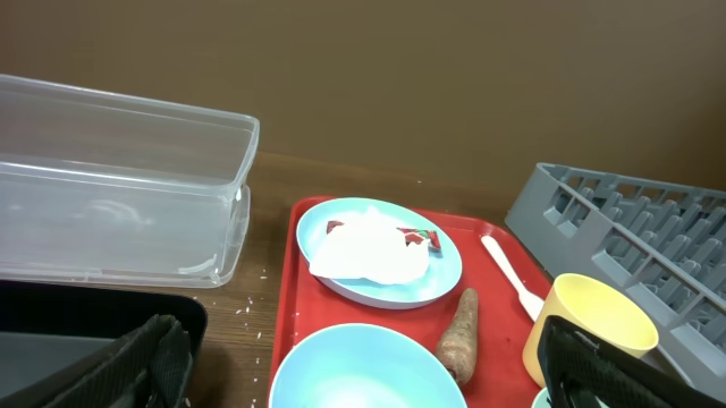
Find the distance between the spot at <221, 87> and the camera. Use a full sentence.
The distance between the lens and the spot at <221, 87> is 0.543m.
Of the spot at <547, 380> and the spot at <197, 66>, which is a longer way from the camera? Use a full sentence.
Between the spot at <197, 66> and the spot at <547, 380>, the one that lies farther from the camera is the spot at <197, 66>.
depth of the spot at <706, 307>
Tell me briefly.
The depth of the spot at <706, 307> is 0.314m.
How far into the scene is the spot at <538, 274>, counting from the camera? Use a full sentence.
From where the picture was taken, the spot at <538, 274> is about 0.436m away.
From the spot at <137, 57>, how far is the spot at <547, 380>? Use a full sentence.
Measured point to point, the spot at <137, 57> and the spot at <547, 380> are 0.606m apart.
